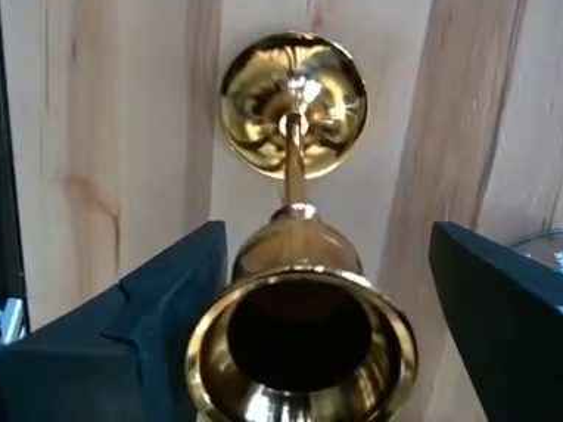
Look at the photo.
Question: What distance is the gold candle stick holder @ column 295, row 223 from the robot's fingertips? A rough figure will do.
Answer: Approximately 3 cm.

